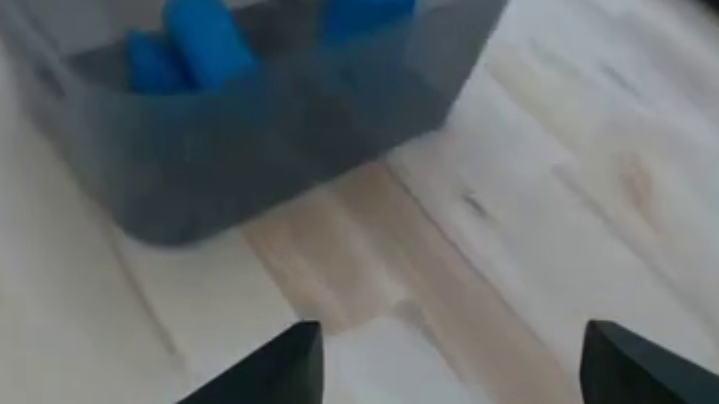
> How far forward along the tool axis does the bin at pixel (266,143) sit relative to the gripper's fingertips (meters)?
0.152m.
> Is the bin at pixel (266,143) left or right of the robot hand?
Left.
